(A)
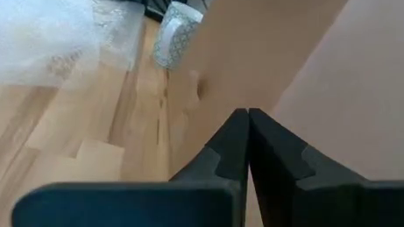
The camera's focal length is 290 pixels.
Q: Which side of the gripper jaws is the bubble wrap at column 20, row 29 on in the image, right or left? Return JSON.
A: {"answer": "left"}
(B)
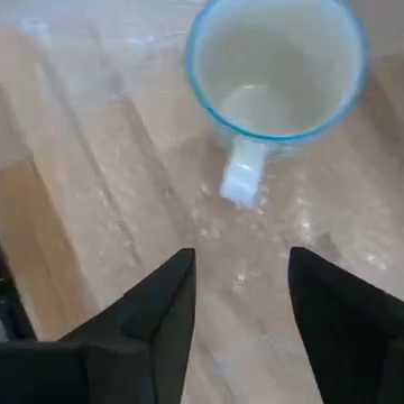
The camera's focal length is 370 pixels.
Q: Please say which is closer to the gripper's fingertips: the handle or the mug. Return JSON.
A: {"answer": "handle"}
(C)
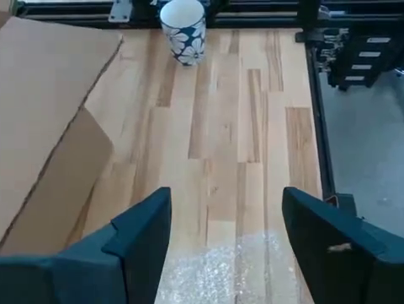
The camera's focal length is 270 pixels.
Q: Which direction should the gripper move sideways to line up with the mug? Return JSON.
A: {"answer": "left"}
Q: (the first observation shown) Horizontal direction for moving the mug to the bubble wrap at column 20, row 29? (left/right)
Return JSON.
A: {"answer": "left"}
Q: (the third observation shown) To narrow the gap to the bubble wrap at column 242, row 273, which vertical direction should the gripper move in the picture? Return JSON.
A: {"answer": "down"}
